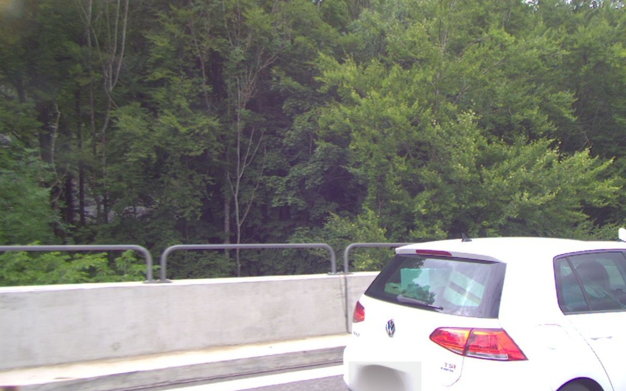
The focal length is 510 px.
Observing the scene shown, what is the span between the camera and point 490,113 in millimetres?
14086

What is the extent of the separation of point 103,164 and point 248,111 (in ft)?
18.8

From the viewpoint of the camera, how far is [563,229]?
45.5 feet

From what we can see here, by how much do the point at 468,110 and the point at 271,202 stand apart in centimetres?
966

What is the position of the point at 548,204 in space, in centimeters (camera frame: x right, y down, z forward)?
(646, 22, 1369)

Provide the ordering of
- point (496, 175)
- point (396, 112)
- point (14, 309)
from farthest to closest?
point (396, 112) > point (496, 175) > point (14, 309)

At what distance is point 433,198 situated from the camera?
12249 mm

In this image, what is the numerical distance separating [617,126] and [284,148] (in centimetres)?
1350

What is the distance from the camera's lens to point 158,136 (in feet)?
51.6

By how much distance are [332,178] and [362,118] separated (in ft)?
32.7

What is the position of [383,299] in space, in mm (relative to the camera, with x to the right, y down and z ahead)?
(339, 475, 2391)

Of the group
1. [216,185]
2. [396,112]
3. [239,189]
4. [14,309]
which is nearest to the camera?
[14,309]

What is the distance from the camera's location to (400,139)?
14.5 meters

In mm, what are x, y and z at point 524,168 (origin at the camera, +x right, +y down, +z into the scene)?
(5477, -665, 12974)

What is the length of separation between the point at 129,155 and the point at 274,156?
5145 mm

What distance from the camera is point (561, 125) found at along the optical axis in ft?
64.9

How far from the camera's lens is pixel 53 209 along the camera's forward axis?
14.1m

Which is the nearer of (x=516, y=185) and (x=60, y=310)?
(x=60, y=310)

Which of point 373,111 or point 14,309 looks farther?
point 373,111

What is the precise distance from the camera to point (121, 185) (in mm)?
16344

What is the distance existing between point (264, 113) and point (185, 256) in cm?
540

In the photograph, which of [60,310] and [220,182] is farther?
[220,182]

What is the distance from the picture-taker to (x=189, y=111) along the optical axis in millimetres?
16792
